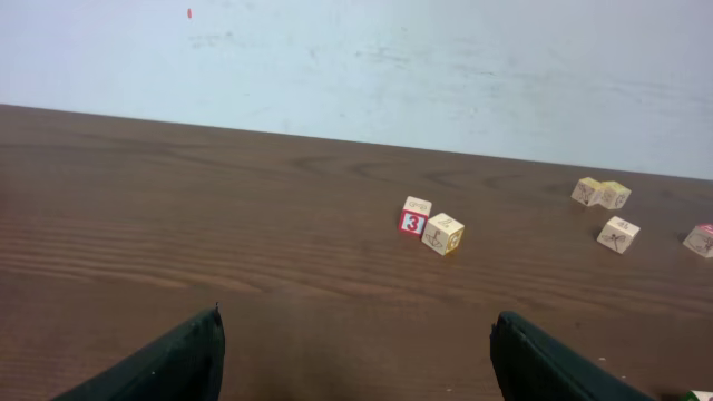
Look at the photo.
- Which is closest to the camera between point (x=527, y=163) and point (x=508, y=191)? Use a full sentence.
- In this photo, of point (x=527, y=163) and point (x=508, y=191), the one closer to the camera is point (x=508, y=191).
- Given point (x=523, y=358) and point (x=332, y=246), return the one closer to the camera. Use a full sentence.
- Between point (x=523, y=358) and point (x=332, y=246), the one closer to the camera is point (x=523, y=358).
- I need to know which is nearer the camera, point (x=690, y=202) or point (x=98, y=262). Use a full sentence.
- From the camera's viewpoint, the closer of point (x=690, y=202) and point (x=98, y=262) is point (x=98, y=262).
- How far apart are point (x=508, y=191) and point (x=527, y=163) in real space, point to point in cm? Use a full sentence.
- A string stretched from point (x=508, y=191) to point (x=527, y=163) would measure 13 cm.
